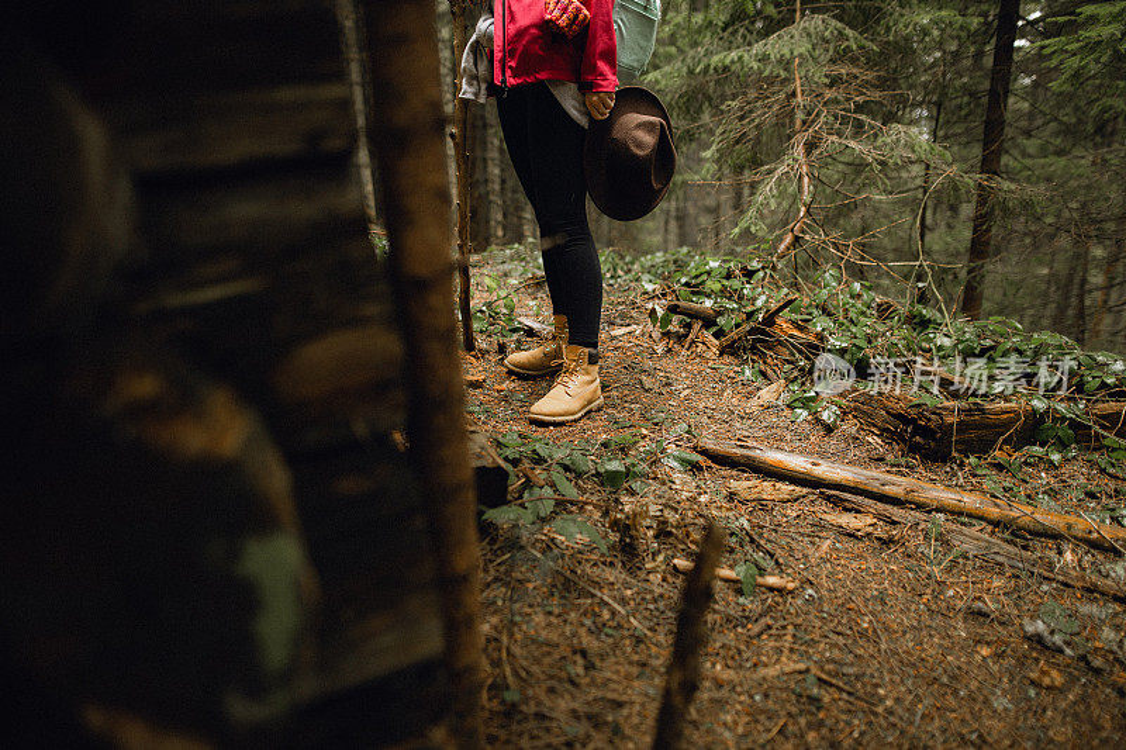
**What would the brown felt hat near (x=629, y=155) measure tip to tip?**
0.35m

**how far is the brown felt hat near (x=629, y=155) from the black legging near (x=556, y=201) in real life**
0.23m

